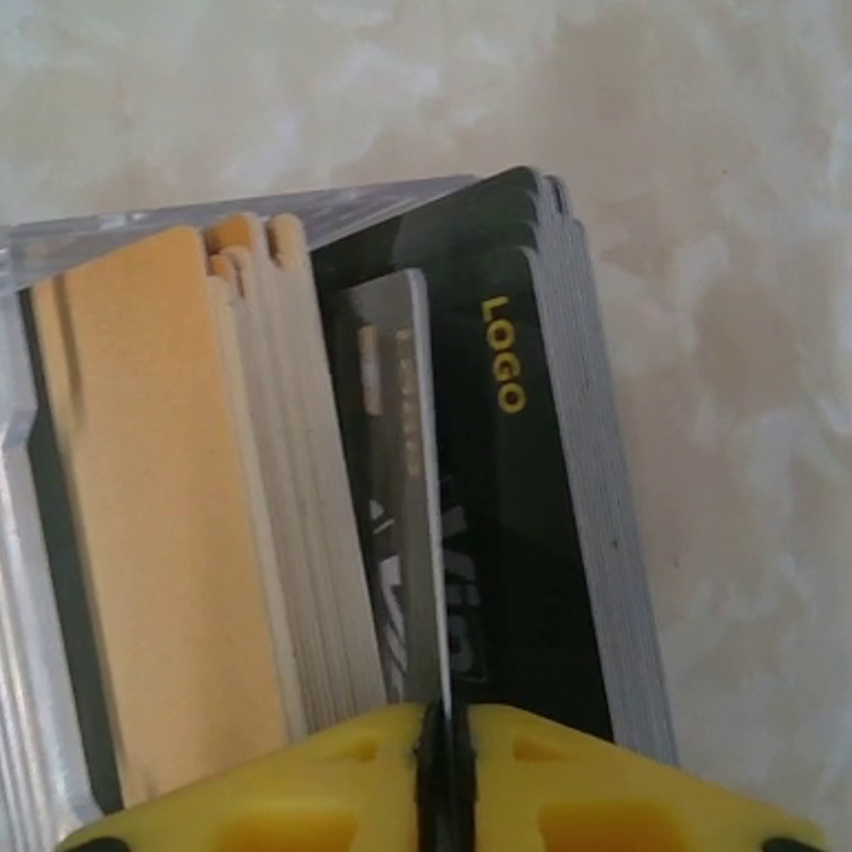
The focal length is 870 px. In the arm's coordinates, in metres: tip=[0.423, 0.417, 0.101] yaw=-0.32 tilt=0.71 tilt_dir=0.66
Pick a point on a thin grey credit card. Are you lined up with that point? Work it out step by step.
Thin grey credit card: pixel (401, 476)
Spot straight below the gripper: (382, 713)
Error right in the picture ≈ 0.002 m
Error up in the picture ≈ 0.030 m
Picture right, in the arm's axes = (cos(yaw), sin(yaw)) = (cos(-0.32), sin(-0.32)) = (0.949, -0.315)
Picture up, in the arm's axes = (-sin(yaw), cos(yaw)) = (0.315, 0.949)
Move = error right × picture right + error up × picture up = 0.002 × (0.949, -0.315) + 0.030 × (0.315, 0.949) = (0.011, 0.028) m
New position = tip + move = (0.423, 0.417) + (0.011, 0.028) = (0.434, 0.445) m
Distance to move = √(0.011² + 0.028²) = 0.030 m
Lined up (within 0.02 m)? 0.030 ≥ 0.02, so no
